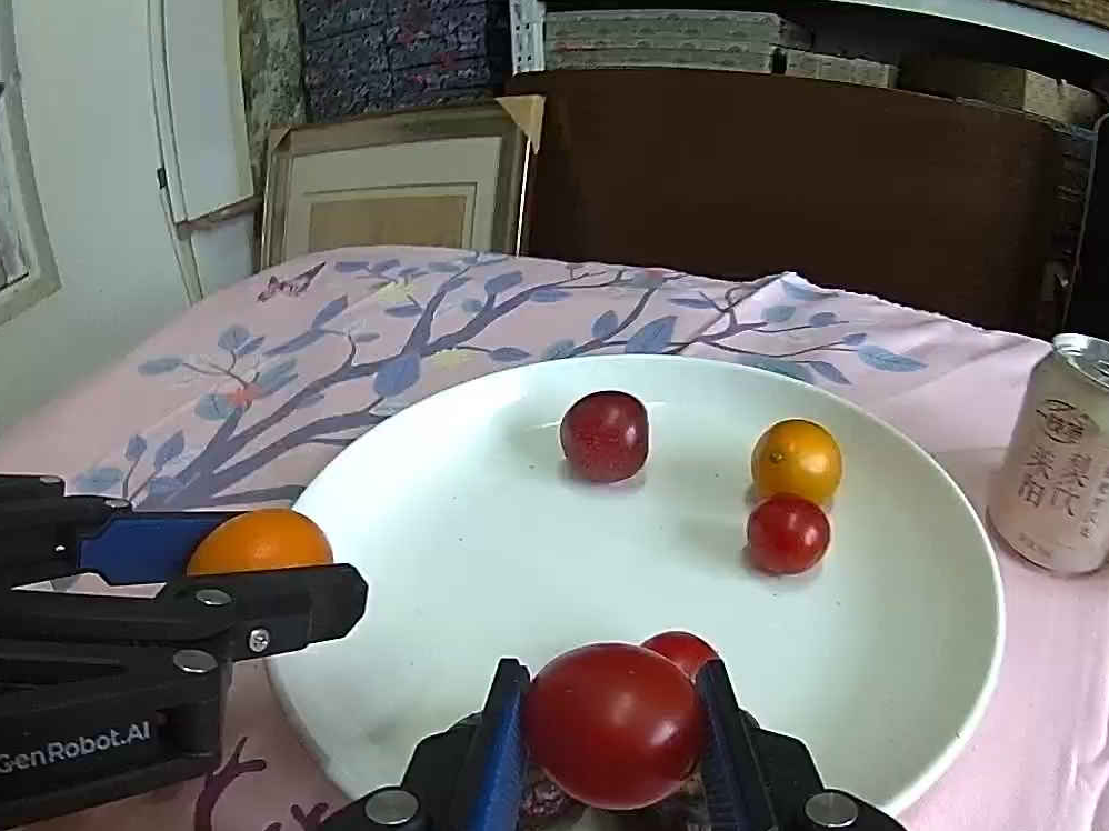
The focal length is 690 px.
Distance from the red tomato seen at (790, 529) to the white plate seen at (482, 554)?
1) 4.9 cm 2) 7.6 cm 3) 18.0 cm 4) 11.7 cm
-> 4
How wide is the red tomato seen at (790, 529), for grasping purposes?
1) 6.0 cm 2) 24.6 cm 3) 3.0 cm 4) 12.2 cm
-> 3
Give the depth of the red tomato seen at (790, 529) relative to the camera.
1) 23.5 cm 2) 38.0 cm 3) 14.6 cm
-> 1
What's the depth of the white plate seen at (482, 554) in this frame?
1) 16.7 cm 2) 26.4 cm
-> 2
